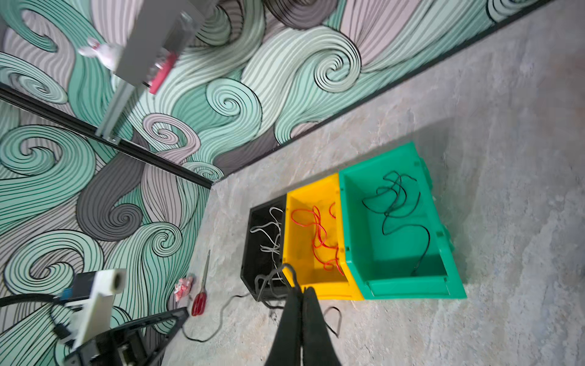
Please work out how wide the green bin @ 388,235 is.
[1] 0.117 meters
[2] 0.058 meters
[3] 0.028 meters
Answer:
[1] 0.117 meters
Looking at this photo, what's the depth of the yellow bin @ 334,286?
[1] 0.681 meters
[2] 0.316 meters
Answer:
[2] 0.316 meters
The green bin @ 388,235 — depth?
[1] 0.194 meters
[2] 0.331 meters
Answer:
[2] 0.331 meters
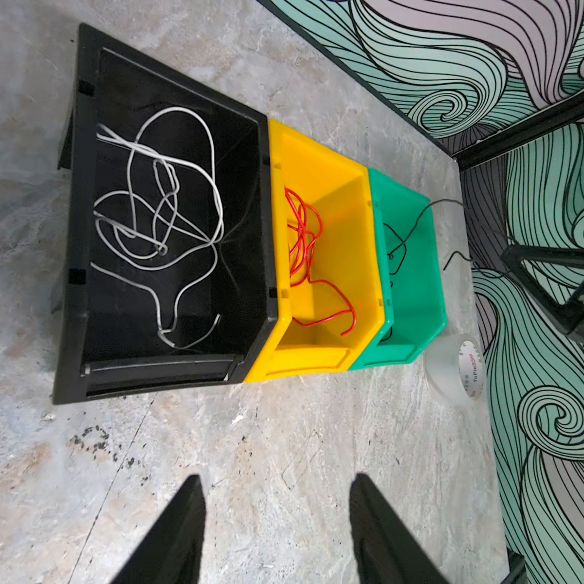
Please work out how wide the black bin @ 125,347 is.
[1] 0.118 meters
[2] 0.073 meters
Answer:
[1] 0.118 meters
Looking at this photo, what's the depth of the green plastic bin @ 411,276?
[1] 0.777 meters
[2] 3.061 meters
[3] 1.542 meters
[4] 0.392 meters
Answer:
[4] 0.392 meters
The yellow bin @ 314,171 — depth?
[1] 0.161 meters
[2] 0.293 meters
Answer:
[2] 0.293 meters
